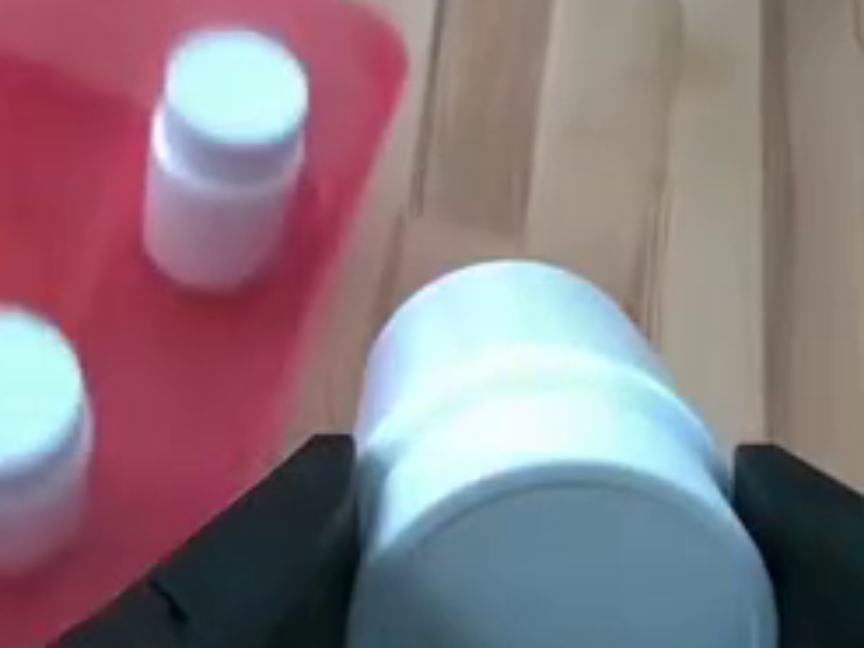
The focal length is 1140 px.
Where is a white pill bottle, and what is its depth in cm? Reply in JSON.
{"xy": [540, 548], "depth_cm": 9.3}
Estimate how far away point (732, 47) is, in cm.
44.2
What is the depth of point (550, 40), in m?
0.42
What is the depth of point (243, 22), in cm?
31.4
